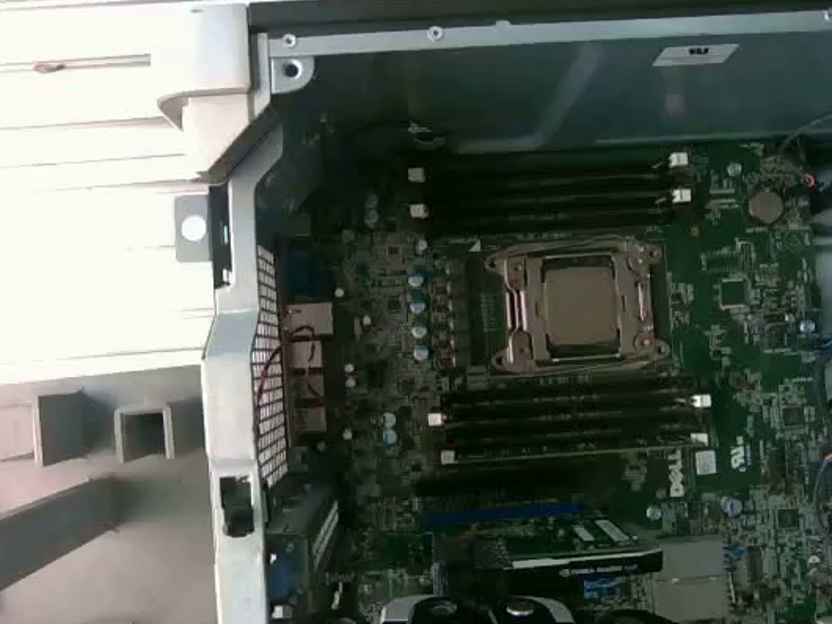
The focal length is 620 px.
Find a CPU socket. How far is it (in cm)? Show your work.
Location: (578, 296)
Endpoints: (507, 309), (650, 300)
Size in the image = sqrt((650 - 507)^2 + (309 - 300)^2) = 143 px
Actual size ≈ 8.2 cm
Distance from the camera = focal length * actual size / size in the image = 620 * 8.2 / 143 = 35.6 cm
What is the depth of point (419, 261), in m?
0.359
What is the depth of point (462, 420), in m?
0.351
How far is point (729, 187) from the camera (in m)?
0.364
